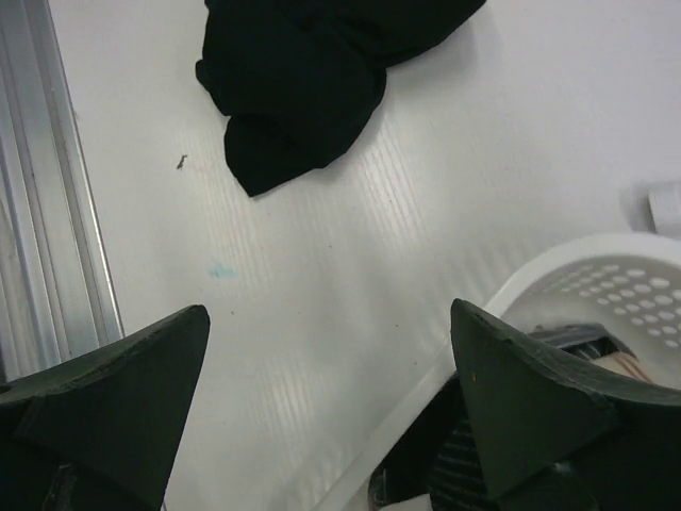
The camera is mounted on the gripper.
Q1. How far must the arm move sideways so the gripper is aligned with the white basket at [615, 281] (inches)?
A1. right 5.8 inches

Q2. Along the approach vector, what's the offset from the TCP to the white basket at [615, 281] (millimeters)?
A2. 49 millimeters

